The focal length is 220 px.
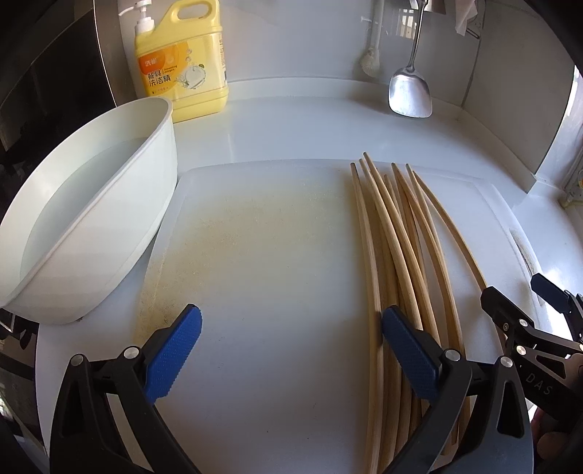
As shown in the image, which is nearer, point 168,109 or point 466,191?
point 168,109

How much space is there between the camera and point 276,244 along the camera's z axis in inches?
5.77

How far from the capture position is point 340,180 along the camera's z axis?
0.608 ft

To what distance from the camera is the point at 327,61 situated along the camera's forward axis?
1.003 feet

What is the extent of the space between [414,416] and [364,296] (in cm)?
7.9

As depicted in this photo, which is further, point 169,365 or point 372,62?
point 372,62

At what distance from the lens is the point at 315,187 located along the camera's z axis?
17.9 cm

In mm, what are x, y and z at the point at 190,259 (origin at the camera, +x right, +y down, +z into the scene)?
(-68, 10, 140)

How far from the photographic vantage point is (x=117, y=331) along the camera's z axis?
114 mm

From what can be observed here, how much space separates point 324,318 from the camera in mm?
118

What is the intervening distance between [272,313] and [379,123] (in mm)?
313

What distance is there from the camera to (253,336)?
0.112 metres

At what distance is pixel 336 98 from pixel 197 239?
36.6cm

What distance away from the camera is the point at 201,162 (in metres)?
0.216

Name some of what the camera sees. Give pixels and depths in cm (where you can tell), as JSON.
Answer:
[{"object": "metal spatula", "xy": [409, 91], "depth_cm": 28.0}, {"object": "white cutting board", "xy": [262, 255], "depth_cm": 14.2}, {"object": "white basin", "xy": [91, 204]}, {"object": "yellow detergent bottle", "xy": [182, 61]}]

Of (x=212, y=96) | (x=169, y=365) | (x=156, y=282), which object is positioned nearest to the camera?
(x=169, y=365)

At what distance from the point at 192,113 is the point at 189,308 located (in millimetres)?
330

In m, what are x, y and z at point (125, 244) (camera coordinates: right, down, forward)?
(-0.111, 0.001, 0.120)
